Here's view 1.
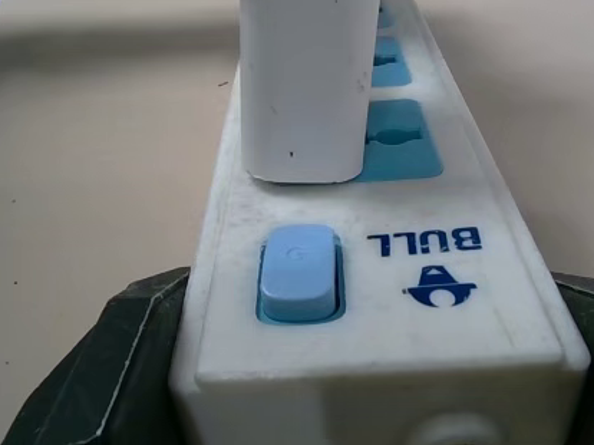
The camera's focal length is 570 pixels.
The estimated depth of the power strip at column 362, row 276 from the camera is 3.2 in.
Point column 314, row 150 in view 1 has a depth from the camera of 3.8 in.
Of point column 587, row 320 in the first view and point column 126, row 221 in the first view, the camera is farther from point column 126, row 221 in the first view.
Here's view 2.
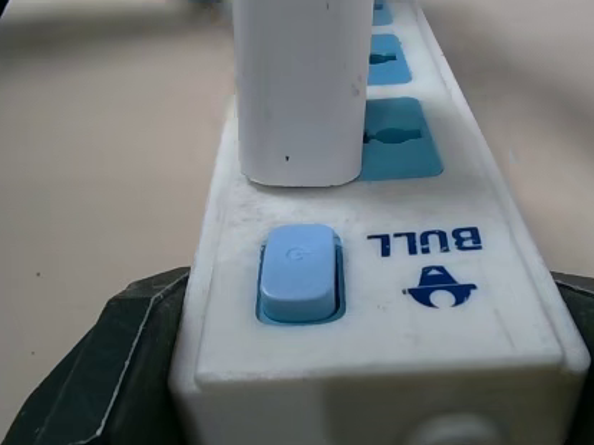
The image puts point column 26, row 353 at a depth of 4.6 in.
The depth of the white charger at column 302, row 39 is 3.3 in.
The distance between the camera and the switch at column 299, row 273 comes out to 3.1 in.
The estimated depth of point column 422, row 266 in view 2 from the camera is 3.2 in.
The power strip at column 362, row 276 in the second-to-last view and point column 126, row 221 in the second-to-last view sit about 3.5 in from each other.
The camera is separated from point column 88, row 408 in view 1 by 2.4 in.
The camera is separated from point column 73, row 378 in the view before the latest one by 2.5 in.
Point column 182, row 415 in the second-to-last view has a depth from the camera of 2.9 in.
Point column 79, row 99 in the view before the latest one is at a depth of 8.3 in.
